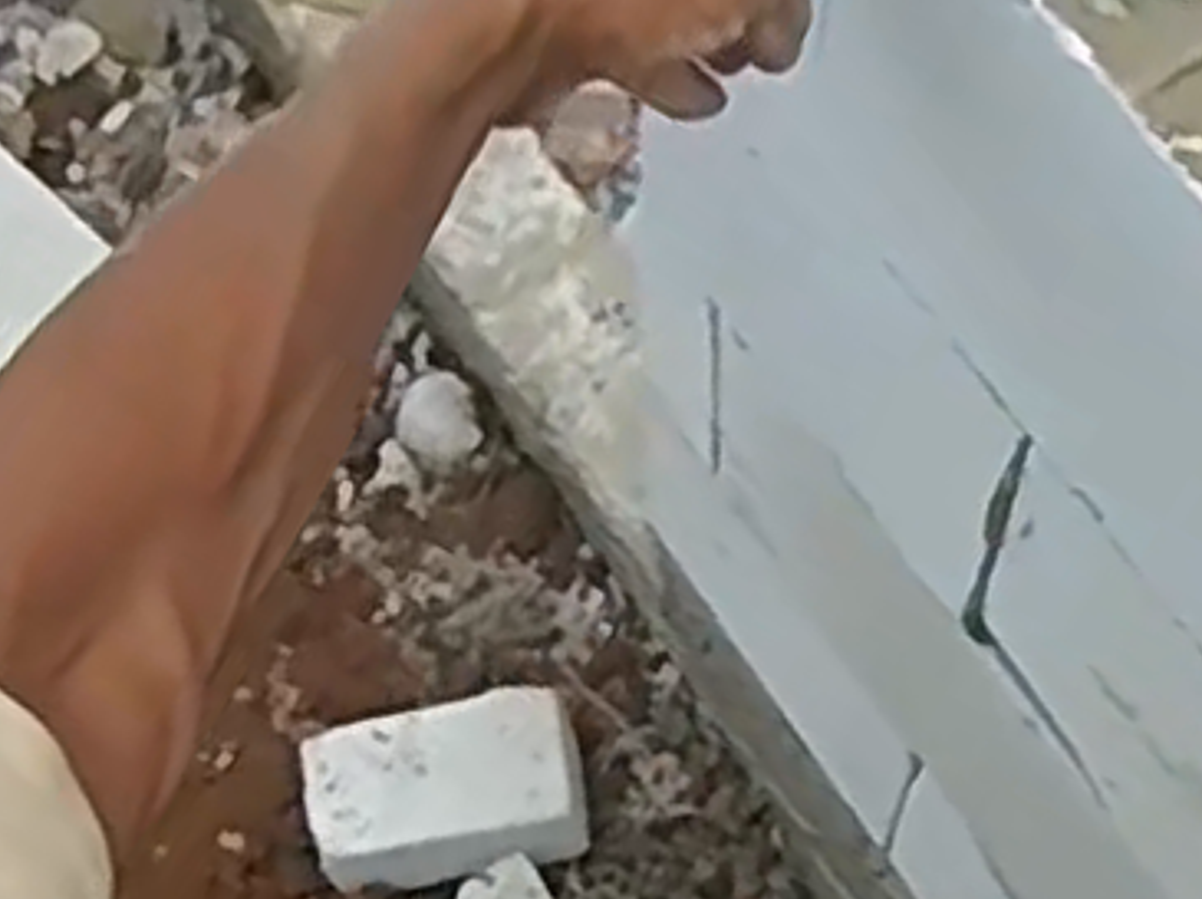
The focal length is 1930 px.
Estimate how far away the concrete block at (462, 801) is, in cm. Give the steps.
Edge pixels: (306, 819), (580, 764)
Actual size ~ 21.6 cm
Size in pixels = sqrt((580 - 306)**2 + (819 - 764)**2) = 279 px
Depth = focal length * actual size / size in pixels = 1930 * 21.6 / 279 = 149.4 cm
